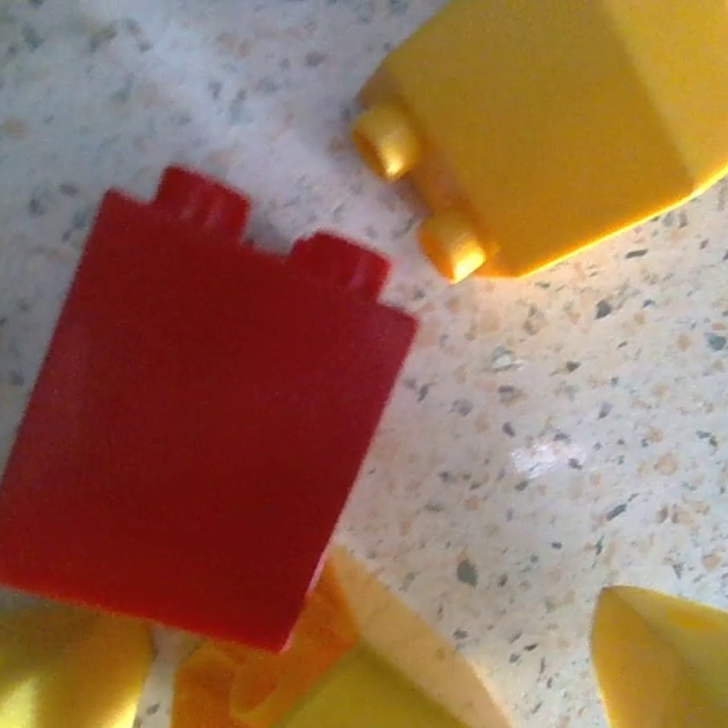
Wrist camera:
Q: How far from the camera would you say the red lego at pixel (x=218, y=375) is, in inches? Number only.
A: 2.3
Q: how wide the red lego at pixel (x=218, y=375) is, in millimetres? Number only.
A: 31
